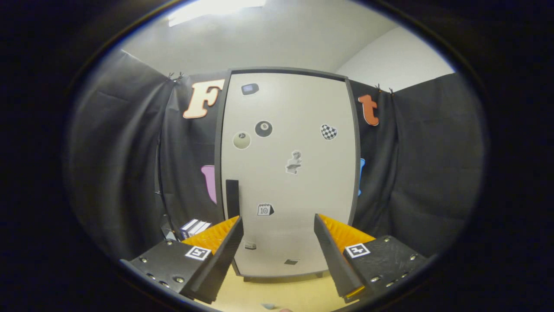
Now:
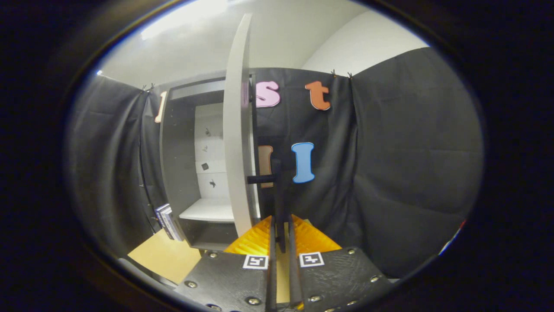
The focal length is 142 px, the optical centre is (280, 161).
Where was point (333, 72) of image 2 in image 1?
[378, 86]
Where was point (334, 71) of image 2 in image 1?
[379, 85]
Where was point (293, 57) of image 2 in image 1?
[324, 66]
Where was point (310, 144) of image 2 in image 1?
[363, 161]
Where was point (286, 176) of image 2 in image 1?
hidden
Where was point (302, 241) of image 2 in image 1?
on the gripper
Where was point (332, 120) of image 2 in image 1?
[380, 136]
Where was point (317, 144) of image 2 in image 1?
[367, 160]
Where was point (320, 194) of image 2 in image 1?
[363, 210]
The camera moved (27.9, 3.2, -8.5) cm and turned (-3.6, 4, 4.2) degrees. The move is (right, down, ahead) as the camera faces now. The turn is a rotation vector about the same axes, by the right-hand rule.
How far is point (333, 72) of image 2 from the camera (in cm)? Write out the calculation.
Same point in image 1: (378, 86)
Lens distortion: too large to triangulate
Estimated depth ~ 95.5 cm
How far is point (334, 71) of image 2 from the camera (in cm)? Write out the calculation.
Same point in image 1: (379, 85)
Lens distortion: too large to triangulate
Estimated depth ~ 96.1 cm
